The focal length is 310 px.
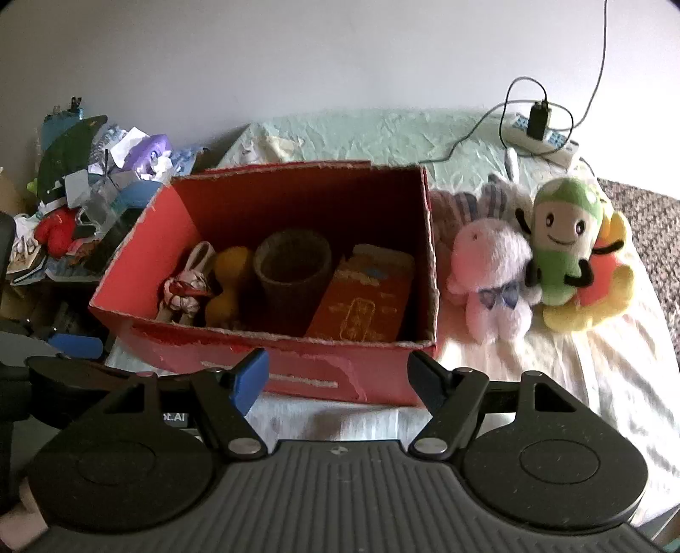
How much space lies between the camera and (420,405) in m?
0.271

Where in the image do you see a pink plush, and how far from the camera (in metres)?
(493, 277), 0.258 metres

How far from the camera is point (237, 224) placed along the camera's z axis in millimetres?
382

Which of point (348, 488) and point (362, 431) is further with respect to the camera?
point (362, 431)

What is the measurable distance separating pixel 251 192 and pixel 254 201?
1.3cm

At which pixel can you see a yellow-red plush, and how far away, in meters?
(604, 289), 0.248 meters

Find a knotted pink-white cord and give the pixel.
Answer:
[185, 289]

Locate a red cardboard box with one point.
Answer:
(298, 374)

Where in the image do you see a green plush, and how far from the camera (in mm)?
(561,243), 247 mm

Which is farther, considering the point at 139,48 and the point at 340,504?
the point at 139,48

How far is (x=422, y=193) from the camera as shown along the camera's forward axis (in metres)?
0.263

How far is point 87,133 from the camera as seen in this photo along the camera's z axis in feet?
1.767

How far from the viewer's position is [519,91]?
21.81 inches

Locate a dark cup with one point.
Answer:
[293,272]

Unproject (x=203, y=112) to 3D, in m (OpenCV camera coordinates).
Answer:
(-0.361, -0.427, 0.700)

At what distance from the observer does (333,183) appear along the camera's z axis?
0.319 metres

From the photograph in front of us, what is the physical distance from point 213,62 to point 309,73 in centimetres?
24.1

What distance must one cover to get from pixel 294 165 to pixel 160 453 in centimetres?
30.1

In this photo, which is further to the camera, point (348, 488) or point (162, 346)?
point (162, 346)

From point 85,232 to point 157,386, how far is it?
2.253 feet

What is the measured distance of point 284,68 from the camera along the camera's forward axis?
60.2cm

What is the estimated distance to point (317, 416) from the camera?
0.916ft

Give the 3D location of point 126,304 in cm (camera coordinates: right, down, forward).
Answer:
(-22.3, 3.0, 27.4)
